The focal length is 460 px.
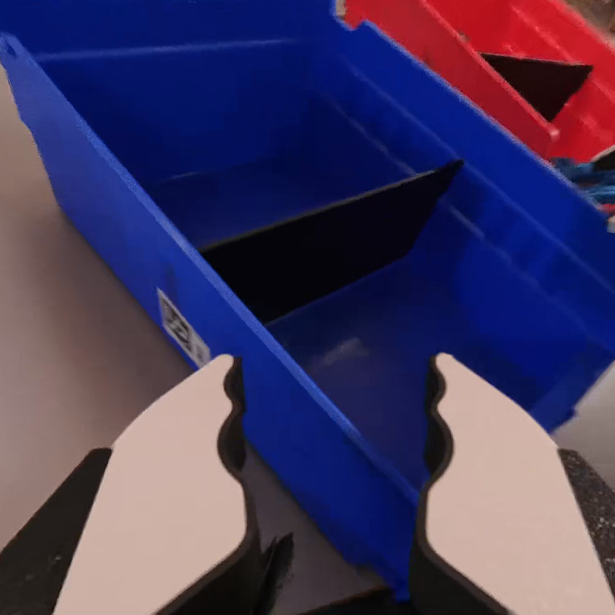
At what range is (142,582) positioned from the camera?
0.200 feet

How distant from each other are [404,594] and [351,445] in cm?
7.5

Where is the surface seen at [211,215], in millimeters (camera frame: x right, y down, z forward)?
(-62, -53, 322)

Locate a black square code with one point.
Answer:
(184,330)

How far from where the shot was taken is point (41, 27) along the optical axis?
0.246 metres

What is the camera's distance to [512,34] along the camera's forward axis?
548 millimetres

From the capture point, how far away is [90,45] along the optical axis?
0.864ft

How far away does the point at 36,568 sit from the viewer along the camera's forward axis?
0.210ft

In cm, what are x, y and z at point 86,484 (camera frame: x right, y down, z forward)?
(-4.0, 3.3, 8.0)

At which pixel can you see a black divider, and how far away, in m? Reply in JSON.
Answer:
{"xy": [324, 244], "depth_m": 0.251}

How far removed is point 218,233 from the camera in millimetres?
313

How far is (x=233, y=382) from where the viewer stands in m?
0.117

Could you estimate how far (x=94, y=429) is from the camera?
0.695 feet
